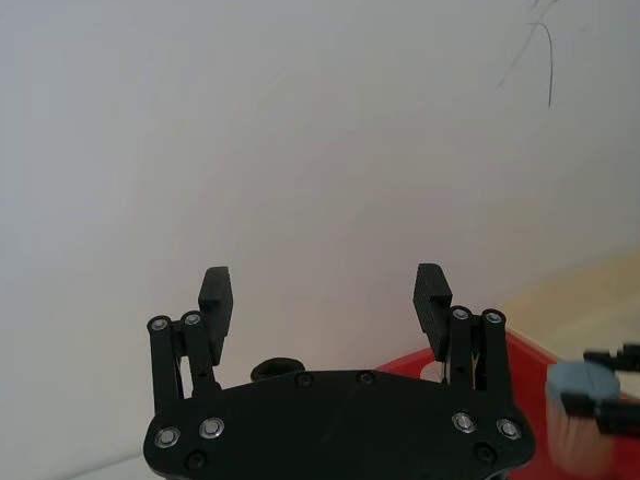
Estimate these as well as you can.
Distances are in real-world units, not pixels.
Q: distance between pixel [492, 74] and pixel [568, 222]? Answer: ~25.2 cm
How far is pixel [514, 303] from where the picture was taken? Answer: ~60.9 cm
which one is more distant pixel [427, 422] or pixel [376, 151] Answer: pixel [376, 151]
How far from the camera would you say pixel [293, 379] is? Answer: ~11.9 cm
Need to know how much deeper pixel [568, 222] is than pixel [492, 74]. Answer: ~10.8 cm
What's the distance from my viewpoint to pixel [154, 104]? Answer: ~40.5 cm
